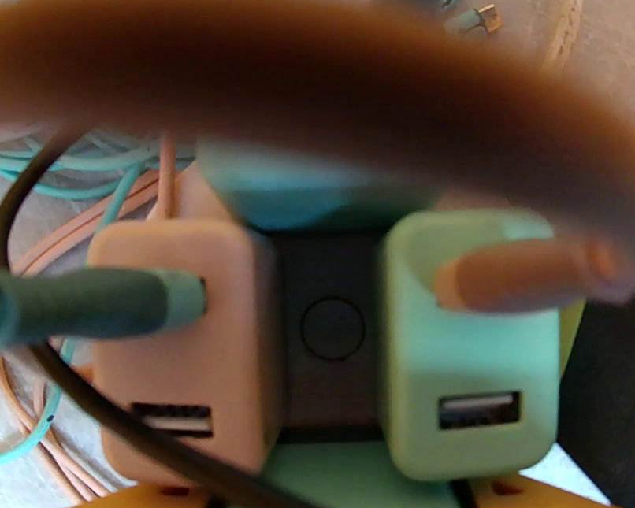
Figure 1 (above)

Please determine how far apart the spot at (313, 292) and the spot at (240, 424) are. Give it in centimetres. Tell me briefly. About 3.7 cm, straight-line.
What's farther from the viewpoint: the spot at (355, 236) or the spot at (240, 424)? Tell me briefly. The spot at (355, 236) sits farther back.
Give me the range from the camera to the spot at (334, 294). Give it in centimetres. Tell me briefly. It's 10.2 cm away.
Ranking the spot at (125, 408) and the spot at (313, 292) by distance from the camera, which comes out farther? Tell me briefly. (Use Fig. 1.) The spot at (313, 292) is the more distant one.
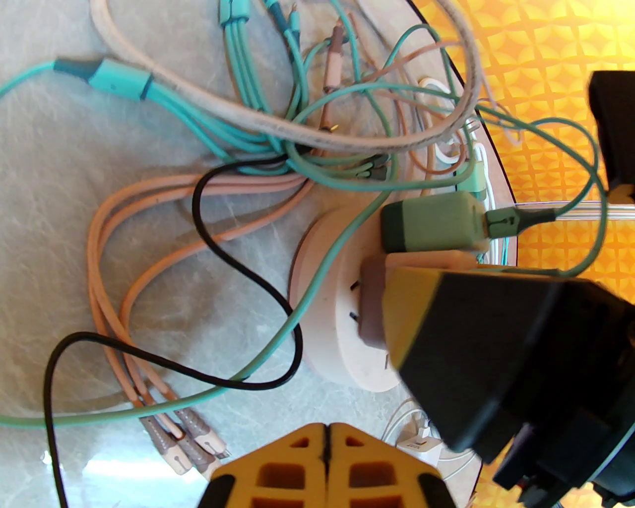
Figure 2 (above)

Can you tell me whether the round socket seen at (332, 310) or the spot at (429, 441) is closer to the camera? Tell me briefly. That's the round socket seen at (332, 310).
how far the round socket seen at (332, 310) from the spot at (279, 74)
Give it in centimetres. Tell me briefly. Estimated: 12.0 cm.
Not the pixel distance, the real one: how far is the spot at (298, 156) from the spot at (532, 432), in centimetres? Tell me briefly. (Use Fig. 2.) Roughly 13.9 cm in a straight line.
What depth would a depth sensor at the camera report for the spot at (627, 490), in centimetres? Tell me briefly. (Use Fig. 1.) I'd estimate 7.0 cm.
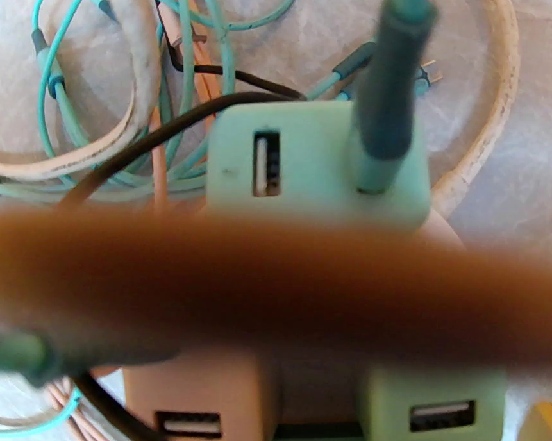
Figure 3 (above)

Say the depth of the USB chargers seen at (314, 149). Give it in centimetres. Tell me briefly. 7.3 cm.
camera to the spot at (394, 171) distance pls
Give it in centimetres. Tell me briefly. The depth is 6.6 cm.
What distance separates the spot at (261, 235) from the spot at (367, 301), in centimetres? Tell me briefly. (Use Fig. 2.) About 5.4 cm apart.
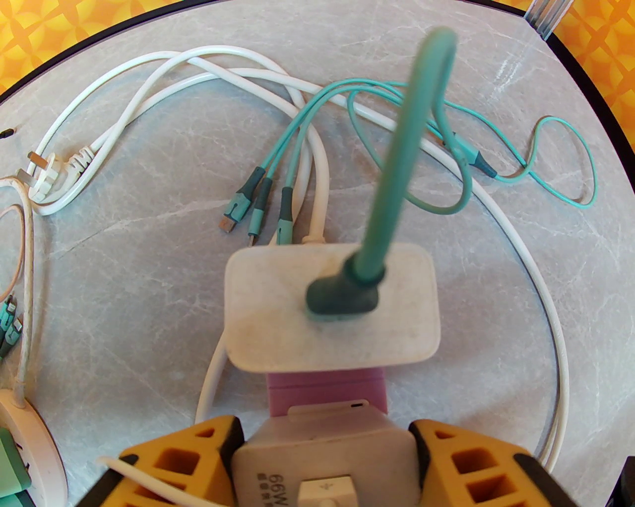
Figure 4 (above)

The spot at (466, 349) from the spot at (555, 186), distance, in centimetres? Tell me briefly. 15.0 cm
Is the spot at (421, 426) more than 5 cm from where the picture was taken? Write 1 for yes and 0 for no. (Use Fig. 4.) 1
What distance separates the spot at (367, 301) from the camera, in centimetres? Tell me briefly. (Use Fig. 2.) Close to 14.4 cm.
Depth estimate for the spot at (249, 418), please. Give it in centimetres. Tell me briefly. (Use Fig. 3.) That's 6.7 cm.
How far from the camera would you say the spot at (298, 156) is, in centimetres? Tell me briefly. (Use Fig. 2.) Close to 14.3 cm.
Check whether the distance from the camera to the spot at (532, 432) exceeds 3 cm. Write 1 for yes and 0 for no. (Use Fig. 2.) 1
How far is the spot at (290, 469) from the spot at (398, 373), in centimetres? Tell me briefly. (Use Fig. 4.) About 10.7 cm.
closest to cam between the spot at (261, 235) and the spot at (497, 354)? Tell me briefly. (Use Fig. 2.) I'd say the spot at (497, 354).
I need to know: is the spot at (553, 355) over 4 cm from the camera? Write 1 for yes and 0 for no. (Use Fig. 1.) 1
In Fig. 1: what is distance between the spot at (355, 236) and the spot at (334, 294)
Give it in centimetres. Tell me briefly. The distance is about 1.2 cm.
